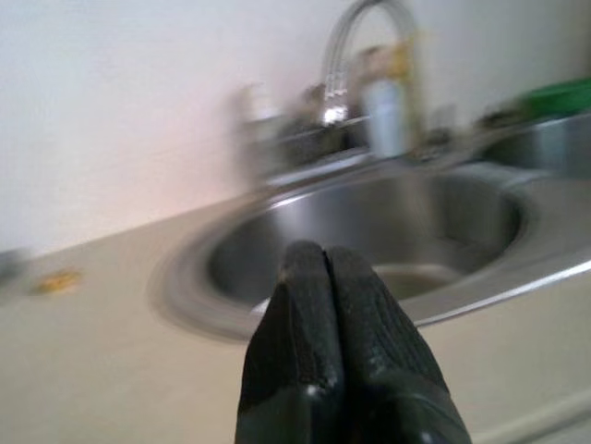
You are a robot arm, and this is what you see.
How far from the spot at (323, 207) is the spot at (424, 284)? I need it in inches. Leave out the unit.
7.3
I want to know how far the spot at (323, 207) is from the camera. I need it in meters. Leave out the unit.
0.579
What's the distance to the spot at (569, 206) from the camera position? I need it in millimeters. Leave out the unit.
334
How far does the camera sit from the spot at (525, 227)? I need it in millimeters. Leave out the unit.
362
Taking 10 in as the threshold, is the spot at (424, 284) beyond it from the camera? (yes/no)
yes
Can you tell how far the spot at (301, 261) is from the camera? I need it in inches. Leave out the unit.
3.2
